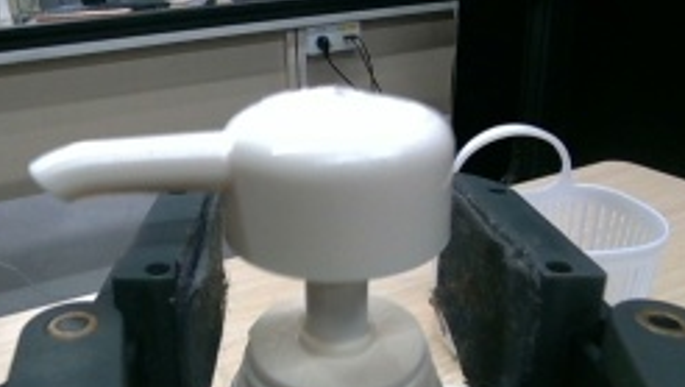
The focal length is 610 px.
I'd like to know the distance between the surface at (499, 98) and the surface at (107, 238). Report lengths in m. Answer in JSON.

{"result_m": 1.40}

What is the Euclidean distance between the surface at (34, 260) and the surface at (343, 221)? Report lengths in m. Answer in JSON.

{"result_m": 2.13}

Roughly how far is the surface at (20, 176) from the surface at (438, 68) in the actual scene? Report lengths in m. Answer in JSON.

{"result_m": 1.30}

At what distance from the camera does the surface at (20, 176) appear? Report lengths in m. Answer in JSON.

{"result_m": 1.56}

